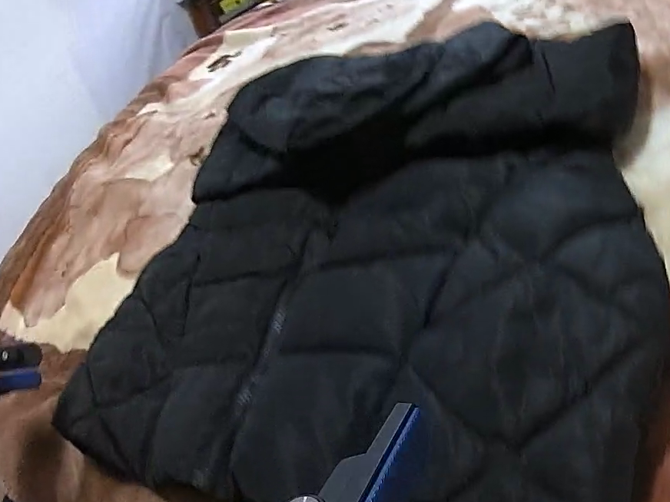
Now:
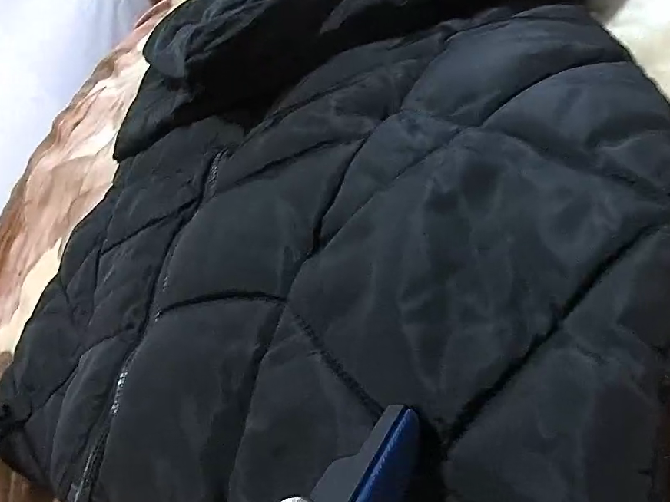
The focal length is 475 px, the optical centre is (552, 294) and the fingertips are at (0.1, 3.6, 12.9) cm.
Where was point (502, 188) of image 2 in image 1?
[559, 311]
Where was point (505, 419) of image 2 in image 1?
[558, 433]
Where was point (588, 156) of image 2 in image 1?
[610, 298]
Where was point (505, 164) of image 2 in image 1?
[560, 295]
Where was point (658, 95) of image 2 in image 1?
[656, 253]
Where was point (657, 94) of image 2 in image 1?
[655, 252]
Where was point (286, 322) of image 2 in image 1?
[407, 374]
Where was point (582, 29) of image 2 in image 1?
[610, 186]
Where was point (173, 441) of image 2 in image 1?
[307, 449]
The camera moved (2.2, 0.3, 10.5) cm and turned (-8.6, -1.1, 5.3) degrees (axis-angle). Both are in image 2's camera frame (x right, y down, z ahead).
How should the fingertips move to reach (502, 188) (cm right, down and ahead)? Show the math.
Match in image 1: (559, 311)
Lens distortion: small
Corrected for the turn = (559, 311) rotated by (8.6, 1.1, -5.3) degrees = (566, 238)
Parallax in x = 566 - 502 = 64 px
Pixels from centre = 566 - 552 = 14 px
Depth = (focal length * move right - pixels from centre * move ahead) / parallax = (475 * 2.2 - 14 * 10.5) / 64 = (1045 - 147) / 64 = 898 / 64 = 14.0 cm
Right of the camera = (x - centre x) * depth / focal length = (502 - 552) * 14.0 / 475 = -1.5 cm
Down from the camera = (y - centre y) * depth / focal length = (188 - 294) * 14.0 / 475 = -3.1 cm
From the fingertips = (right, down, depth) - fingertips = (-1.5, -3.1, 14.0) - (0.1, 3.6, 12.9) = (-1.6, -6.7, 1.1) cm
Between the fingers? no
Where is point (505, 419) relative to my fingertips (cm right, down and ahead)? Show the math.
Match in image 1: (558, 433)
Lens distortion: small
Corrected for the turn = (558, 433) rotated by (8.6, 1.1, -5.3) degrees = (576, 357)
Parallax in x = 576 - 505 = 71 px
Pixels from centre = 576 - 552 = 24 px
Depth = (focal length * move right - pixels from centre * move ahead) / parallax = (475 * 2.2 - 24 * 10.5) / 71 = (1045 - 252) / 71 = 793 / 71 = 11.2 cm
Right of the camera = (x - centre x) * depth / focal length = (505 - 552) * 11.2 / 475 = -1.1 cm
Down from the camera = (y - centre y) * depth / focal length = (419 - 294) * 11.2 / 475 = 2.9 cm
From the fingertips = (right, down, depth) - fingertips = (-1.1, 2.9, 11.2) - (0.1, 3.6, 12.9) = (-1.2, -0.7, -1.7) cm
Between the fingers? maybe
